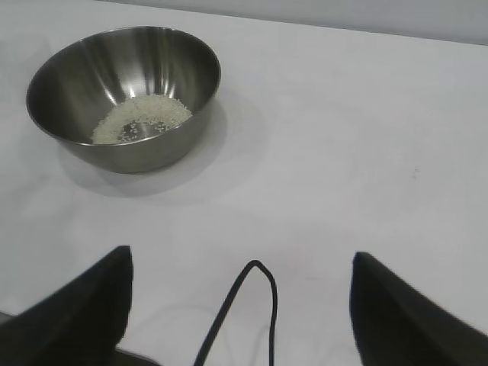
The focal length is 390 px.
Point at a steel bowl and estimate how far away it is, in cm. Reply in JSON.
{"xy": [112, 66], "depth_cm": 51.6}
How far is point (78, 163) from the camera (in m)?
0.475
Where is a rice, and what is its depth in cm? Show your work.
Location: (156, 112)
Edge pixels: (93, 131), (182, 103)
Span in pixels = sqrt((182 - 93)^2 + (131 - 103)^2) = 93 px
Actual span: about 12.0 cm
Depth = focal length * actual span / span in pixels = 390 * 12.0 / 93 = 50.3 cm
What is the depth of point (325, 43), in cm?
65.5
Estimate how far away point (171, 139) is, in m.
0.405
